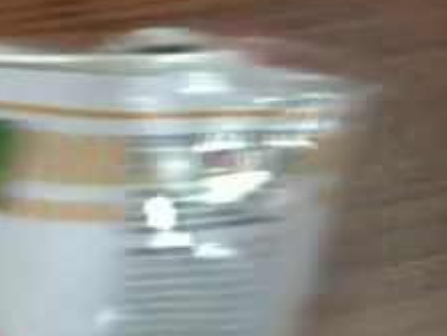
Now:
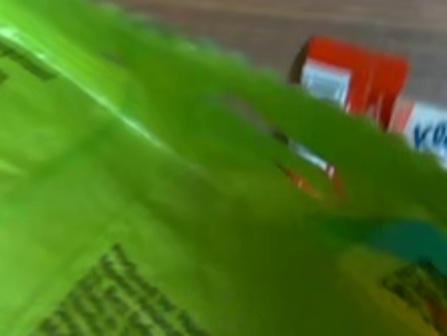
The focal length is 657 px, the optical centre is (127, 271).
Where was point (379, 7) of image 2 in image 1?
out of view
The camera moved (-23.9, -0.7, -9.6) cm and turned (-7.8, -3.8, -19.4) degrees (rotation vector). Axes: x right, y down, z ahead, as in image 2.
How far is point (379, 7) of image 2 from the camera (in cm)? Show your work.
Same point in image 1: out of view, so can't triangulate
Estimated depth ≈ 22.0 cm
